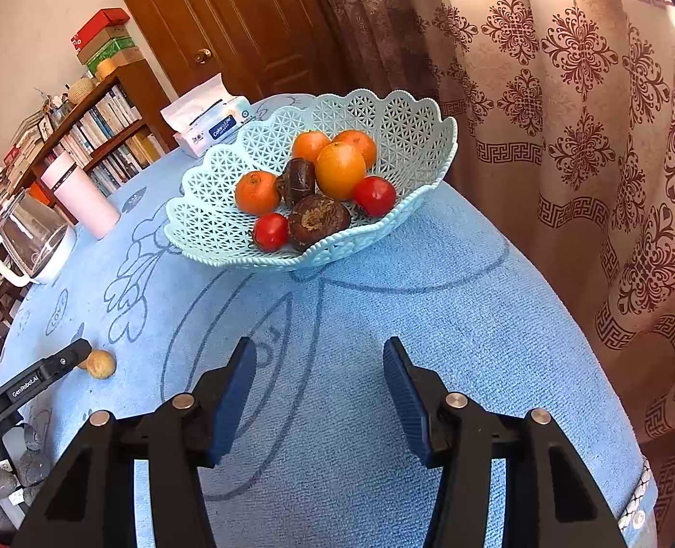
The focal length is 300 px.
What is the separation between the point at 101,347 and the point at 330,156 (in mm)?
265

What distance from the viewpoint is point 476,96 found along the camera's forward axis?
0.466 meters

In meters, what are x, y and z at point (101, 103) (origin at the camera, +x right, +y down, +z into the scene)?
(-1.005, -0.743, 0.813)

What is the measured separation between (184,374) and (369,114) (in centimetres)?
25.8

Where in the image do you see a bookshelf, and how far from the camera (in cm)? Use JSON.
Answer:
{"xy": [93, 132], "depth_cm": 89.5}

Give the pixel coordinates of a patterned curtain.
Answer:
(586, 122)

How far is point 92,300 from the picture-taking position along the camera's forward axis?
0.871 ft

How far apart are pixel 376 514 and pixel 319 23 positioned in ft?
4.538

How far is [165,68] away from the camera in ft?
2.990

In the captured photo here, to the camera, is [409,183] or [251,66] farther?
[251,66]

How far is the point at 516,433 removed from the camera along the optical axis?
0.064 metres

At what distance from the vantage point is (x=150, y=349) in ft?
0.615

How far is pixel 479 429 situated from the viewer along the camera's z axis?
63mm

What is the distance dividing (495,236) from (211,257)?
0.546 feet

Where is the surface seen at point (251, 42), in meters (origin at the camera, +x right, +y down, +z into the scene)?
(-0.337, -0.965, 0.919)

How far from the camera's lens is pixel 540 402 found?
0.093 m

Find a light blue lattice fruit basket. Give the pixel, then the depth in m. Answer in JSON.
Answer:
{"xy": [398, 122], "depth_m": 0.223}

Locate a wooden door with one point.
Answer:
(243, 16)

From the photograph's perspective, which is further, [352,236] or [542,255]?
[542,255]

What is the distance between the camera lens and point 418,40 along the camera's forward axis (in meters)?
0.635

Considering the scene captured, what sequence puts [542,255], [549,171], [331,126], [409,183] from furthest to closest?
[542,255] → [549,171] → [331,126] → [409,183]
